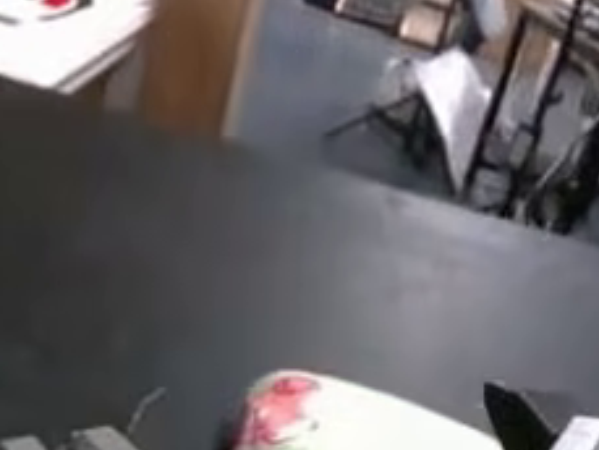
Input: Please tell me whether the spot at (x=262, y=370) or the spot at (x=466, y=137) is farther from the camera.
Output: The spot at (x=466, y=137) is more distant.
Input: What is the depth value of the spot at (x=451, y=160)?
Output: Depth: 132.7 inches.
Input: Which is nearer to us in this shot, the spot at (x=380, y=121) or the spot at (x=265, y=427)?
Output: The spot at (x=265, y=427), I think.
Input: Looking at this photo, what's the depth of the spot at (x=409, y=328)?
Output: Roughly 18.2 inches.
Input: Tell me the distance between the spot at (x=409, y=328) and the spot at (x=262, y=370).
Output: I'd say 4.1 inches.
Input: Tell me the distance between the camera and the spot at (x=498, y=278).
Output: It's roughly 21.9 inches from the lens.
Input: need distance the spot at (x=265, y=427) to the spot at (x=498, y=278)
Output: Around 11.6 inches, point to point.
